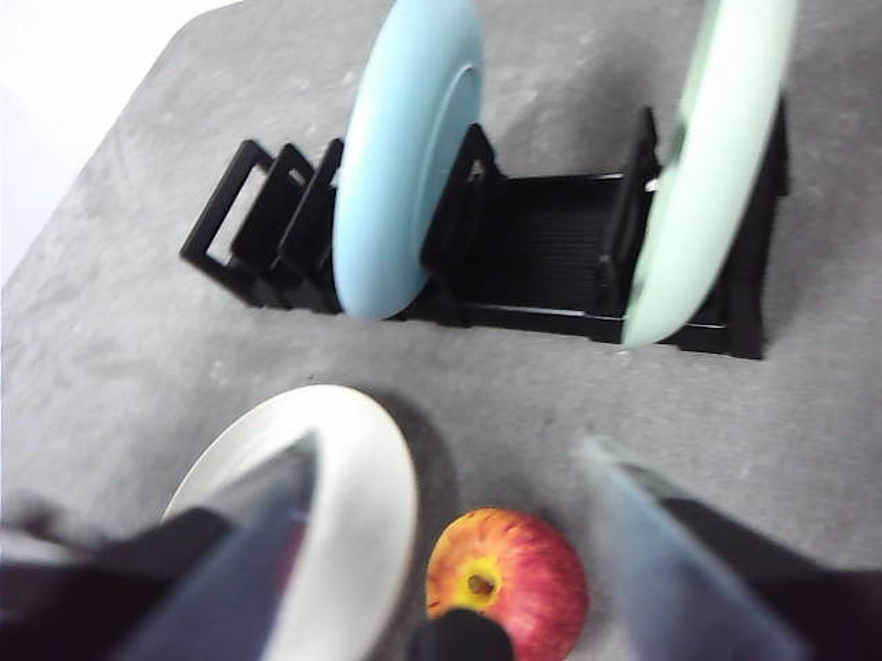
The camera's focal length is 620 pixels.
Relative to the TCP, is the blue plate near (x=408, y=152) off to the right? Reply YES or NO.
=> NO
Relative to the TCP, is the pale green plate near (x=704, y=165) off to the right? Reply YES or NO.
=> YES
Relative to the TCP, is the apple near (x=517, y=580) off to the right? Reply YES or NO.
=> YES
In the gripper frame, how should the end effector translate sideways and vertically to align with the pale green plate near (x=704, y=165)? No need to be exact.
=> 9 cm to the right / 5 cm up
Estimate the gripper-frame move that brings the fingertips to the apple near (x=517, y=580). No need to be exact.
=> 3 cm to the right / 12 cm down / 9 cm forward
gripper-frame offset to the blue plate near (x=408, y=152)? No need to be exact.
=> 2 cm to the left / 4 cm up / 19 cm forward
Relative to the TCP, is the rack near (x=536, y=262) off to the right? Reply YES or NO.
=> YES
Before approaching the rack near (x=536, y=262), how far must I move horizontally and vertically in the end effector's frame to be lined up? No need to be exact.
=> 6 cm to the right / 4 cm down
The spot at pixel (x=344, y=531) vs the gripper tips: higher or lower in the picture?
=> lower
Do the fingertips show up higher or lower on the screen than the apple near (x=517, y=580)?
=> higher
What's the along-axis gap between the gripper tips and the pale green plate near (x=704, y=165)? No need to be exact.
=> 10 cm
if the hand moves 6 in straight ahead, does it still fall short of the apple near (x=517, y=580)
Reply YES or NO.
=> NO
